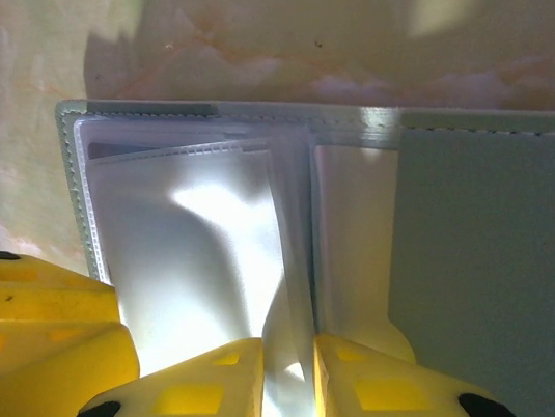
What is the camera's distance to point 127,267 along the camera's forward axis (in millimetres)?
106

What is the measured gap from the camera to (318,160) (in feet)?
0.253

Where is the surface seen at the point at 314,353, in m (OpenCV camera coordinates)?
(0.008, 0.031, 0.088)

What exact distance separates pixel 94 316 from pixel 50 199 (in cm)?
6.7

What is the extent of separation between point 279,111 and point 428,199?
3.6 cm

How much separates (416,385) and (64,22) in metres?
0.129

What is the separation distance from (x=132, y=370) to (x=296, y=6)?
0.084 meters

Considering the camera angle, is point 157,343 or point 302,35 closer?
point 302,35

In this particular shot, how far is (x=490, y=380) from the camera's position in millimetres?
74

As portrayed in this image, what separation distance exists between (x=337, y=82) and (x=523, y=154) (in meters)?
0.035

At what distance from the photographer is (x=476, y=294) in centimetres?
7.0

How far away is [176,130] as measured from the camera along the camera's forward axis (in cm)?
9.0

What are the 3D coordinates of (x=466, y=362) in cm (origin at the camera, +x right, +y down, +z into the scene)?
(3.5, 2.9, 7.5)

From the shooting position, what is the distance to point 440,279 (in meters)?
0.072

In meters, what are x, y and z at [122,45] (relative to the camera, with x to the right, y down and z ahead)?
(-0.041, -0.044, 0.106)

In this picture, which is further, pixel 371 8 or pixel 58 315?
pixel 58 315

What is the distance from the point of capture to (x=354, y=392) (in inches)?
2.62

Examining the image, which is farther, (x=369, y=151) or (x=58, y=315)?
(x=58, y=315)

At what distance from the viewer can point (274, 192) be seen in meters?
0.079

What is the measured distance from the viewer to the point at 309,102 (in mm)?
83

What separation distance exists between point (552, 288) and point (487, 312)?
0.036 ft
